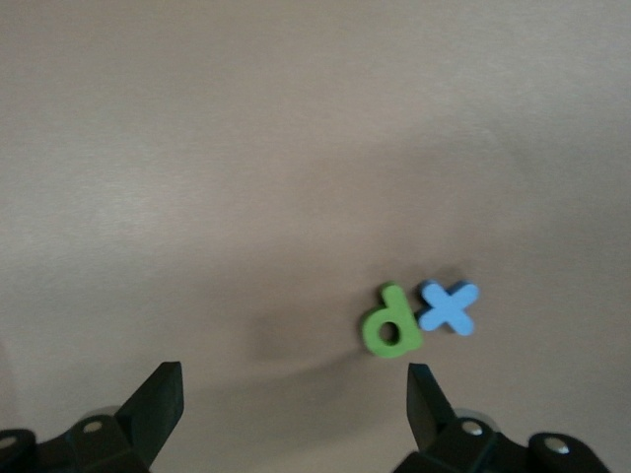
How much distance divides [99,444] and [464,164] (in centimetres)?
16.4

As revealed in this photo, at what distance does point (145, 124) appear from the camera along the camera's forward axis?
0.549ft

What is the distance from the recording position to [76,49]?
0.534 ft

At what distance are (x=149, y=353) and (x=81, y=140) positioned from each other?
0.103 metres

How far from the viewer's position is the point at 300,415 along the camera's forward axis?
0.188m

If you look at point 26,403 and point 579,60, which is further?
point 26,403

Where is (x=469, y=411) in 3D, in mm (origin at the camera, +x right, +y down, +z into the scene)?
(74, 84, 186)

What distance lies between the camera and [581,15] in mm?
158

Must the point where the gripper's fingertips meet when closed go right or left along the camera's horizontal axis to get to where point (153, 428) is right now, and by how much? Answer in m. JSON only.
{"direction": "left", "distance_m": 0.044}

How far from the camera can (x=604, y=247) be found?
17.3cm

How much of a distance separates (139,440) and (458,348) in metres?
0.139

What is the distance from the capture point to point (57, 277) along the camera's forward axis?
0.179 meters

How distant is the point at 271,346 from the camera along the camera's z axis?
0.599ft

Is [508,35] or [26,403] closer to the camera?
[508,35]

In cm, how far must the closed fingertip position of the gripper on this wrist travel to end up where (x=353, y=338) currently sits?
3.6

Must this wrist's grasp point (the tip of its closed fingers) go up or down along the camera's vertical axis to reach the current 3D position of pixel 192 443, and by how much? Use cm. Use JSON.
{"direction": "down", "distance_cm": 4.0}

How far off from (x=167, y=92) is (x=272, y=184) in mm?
60

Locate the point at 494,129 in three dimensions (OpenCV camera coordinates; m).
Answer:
(0.077, -0.048, 0.165)

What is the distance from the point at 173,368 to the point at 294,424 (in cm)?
7.6

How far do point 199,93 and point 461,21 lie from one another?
11.5 centimetres

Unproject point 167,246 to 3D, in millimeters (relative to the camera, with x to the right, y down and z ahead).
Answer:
(-70, 3, 176)

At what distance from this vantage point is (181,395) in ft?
0.494

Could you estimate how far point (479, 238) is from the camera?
0.567 ft

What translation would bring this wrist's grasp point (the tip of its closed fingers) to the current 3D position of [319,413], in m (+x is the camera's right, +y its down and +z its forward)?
(0.011, 0.023, 0.023)
